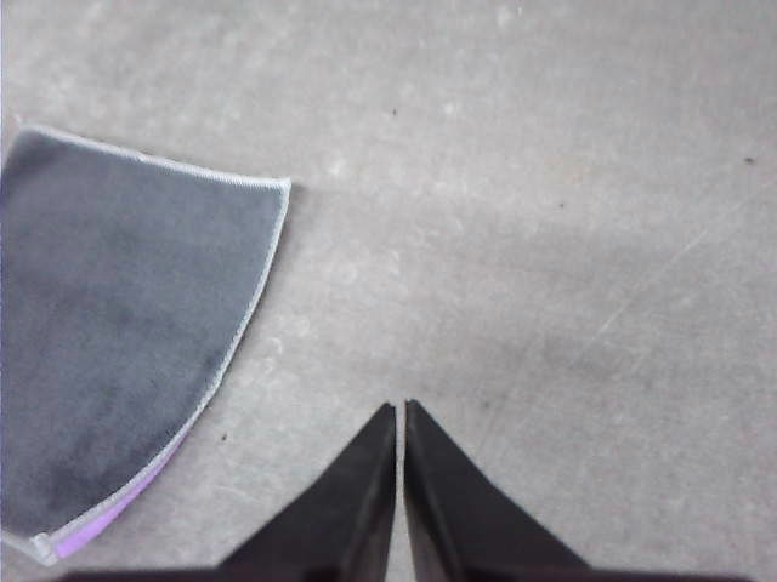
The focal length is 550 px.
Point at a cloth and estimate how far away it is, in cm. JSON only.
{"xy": [111, 329], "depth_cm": 34.3}
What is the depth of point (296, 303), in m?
0.335
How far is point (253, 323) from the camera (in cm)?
33.4
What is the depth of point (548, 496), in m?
0.274
